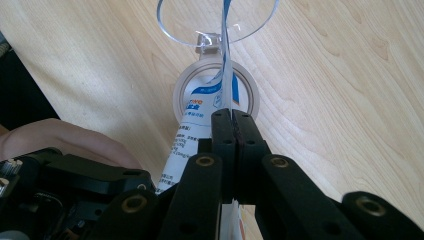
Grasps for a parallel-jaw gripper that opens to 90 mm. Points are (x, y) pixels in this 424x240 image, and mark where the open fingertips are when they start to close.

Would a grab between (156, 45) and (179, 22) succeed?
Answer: Yes

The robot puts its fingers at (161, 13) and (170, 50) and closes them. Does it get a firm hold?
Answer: No

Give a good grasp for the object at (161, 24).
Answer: [[159, 41], [176, 26]]

